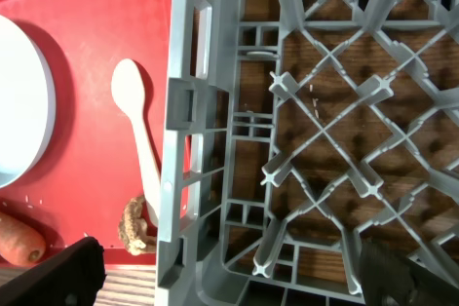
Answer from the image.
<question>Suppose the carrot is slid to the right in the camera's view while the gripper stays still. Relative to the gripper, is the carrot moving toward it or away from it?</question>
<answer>Toward it.</answer>
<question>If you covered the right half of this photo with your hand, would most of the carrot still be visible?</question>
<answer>Yes.</answer>
